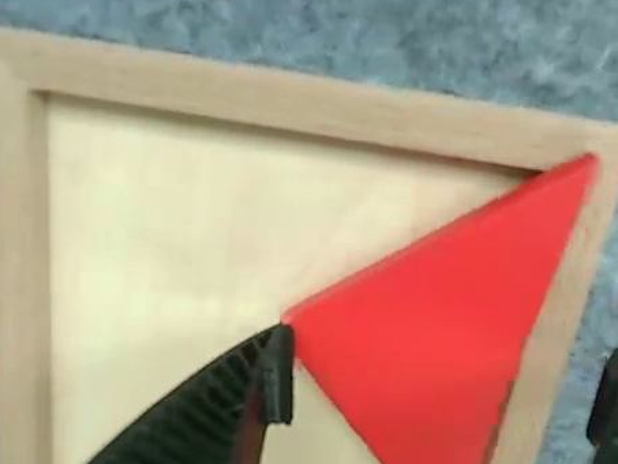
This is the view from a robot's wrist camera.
the surface at (309,457) compared to the surface at (255,59), nearer: surface at (255,59)
the surface at (309,444) vs the surface at (393,330) nearer: surface at (393,330)
depth to the surface at (7,240) (inches): 5.0
